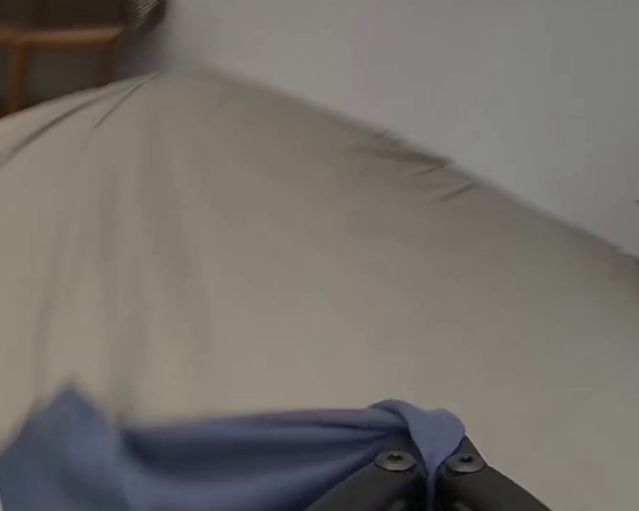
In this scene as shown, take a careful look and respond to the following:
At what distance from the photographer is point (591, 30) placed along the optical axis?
925mm

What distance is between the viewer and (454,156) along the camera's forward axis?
1263mm

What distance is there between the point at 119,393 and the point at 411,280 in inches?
18.42

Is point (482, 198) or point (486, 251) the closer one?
point (486, 251)

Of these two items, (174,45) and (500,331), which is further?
(174,45)

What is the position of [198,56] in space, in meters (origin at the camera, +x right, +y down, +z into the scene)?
(-0.485, -0.715, 1.363)

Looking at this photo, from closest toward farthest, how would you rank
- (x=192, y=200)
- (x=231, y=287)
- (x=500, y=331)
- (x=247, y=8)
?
1. (x=231, y=287)
2. (x=500, y=331)
3. (x=192, y=200)
4. (x=247, y=8)

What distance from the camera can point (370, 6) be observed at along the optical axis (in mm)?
1123

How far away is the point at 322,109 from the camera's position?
4.352ft

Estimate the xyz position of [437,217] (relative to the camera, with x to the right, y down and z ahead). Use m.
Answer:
(0.273, -0.090, 0.905)

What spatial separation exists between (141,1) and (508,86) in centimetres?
132.5

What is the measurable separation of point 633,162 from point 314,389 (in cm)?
132.3

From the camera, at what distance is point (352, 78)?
1249mm

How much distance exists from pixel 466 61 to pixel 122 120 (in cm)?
99.0

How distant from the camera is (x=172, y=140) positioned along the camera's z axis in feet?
2.767

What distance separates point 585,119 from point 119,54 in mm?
1800

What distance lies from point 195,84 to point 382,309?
105.8 centimetres

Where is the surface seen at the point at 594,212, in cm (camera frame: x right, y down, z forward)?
(95.9, -16.0, 118.5)

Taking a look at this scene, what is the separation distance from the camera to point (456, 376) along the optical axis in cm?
49.2

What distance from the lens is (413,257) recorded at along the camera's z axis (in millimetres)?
718

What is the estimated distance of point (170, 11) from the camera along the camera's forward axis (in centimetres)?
131.1

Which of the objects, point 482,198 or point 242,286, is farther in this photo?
point 482,198

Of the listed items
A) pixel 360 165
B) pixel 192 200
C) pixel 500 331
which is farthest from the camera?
pixel 360 165
